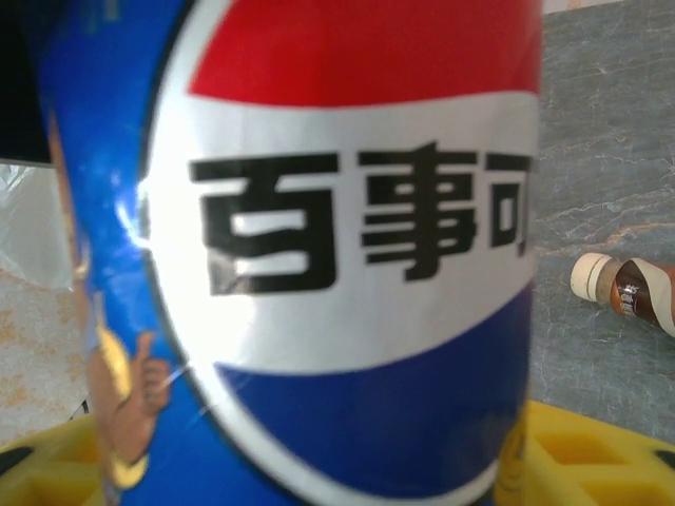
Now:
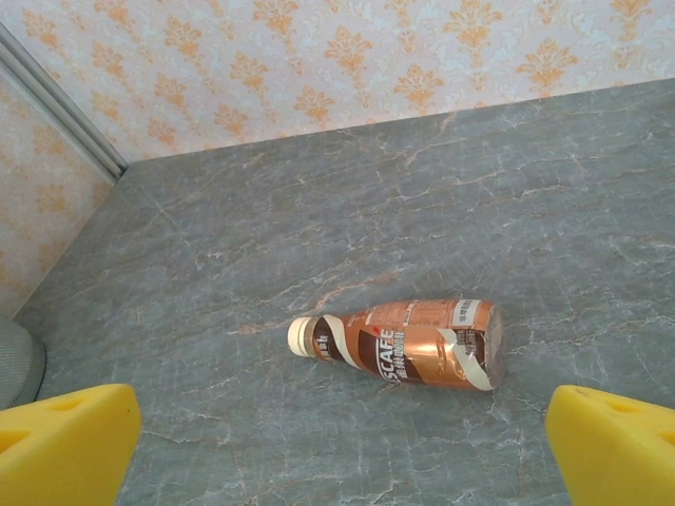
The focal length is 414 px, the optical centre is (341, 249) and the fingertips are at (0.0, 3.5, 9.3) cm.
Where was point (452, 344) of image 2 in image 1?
out of view
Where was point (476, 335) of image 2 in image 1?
out of view
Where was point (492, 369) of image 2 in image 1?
out of view
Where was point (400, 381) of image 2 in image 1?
out of view
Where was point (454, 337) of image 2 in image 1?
out of view
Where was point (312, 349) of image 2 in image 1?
[607, 296]
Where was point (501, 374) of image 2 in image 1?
out of view
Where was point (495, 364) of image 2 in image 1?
out of view
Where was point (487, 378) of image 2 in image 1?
out of view
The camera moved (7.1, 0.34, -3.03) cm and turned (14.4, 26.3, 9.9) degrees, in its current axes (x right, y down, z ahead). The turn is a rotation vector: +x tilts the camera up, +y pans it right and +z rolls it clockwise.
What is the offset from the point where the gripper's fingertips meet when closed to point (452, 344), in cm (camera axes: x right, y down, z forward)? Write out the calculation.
In image 1: out of view, so can't triangulate
Estimated depth ≈ 25.6 cm
Right of the camera = (x - centre x) · depth / focal length = (452 - 341) · 25.6 / 414 = 6.9 cm
Down from the camera = (y - centre y) · depth / focal length = (344 - 249) · 25.6 / 414 = 5.9 cm
From the fingertips = (right, down, depth) - fingertips = (6.9, 5.9, 25.6) - (0.0, 3.5, 9.3) = (6.9, 2.4, 16.3) cm
Would the fingertips close on that exact spot? no
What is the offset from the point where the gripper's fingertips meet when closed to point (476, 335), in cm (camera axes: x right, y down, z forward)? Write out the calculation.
In image 1: out of view, so can't triangulate
Estimated depth ≈ 25.1 cm
Right of the camera = (x - centre x) · depth / focal length = (476 - 341) · 25.1 / 414 = 8.2 cm
Down from the camera = (y - centre y) · depth / focal length = (335 - 249) · 25.1 / 414 = 5.2 cm
From the fingertips = (right, down, depth) - fingertips = (8.2, 5.2, 25.1) - (0.0, 3.5, 9.3) = (8.2, 1.7, 15.8) cm
Would the fingertips close on that exact spot? no
